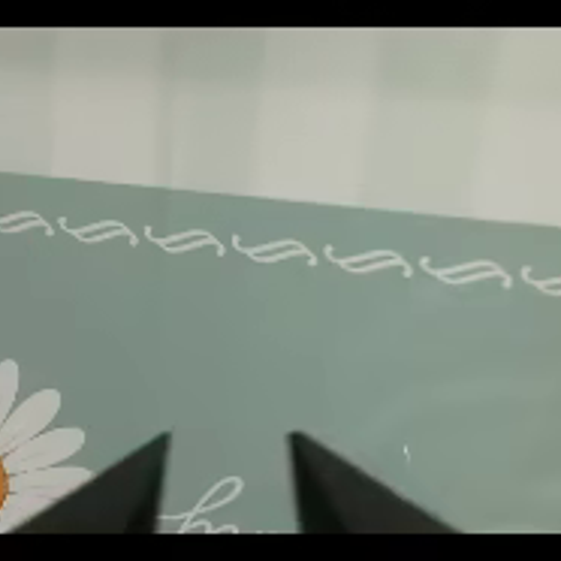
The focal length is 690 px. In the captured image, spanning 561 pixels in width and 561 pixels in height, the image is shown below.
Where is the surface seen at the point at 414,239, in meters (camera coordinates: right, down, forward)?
(0.049, -0.015, 0.261)

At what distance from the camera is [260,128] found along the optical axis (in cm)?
26.1

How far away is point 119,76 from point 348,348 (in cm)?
13.7

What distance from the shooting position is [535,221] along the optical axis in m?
0.25

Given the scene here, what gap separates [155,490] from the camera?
16.8cm

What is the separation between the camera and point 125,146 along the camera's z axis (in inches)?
10.59

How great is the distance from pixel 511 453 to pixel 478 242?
0.270ft

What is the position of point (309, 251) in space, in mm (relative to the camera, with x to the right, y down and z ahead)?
(11, -11, 267)

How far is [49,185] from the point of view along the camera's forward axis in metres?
0.28

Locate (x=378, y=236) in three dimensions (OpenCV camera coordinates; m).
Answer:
(0.036, -0.016, 0.263)

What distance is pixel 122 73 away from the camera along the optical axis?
26.4cm

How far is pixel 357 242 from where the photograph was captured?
26.4cm

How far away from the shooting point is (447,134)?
0.827ft

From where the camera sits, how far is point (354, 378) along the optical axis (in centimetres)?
27.2

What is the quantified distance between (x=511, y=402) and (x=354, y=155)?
110 mm

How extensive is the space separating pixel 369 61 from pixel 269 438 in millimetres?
148

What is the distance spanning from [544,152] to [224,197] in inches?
4.50

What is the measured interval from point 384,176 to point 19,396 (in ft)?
0.58
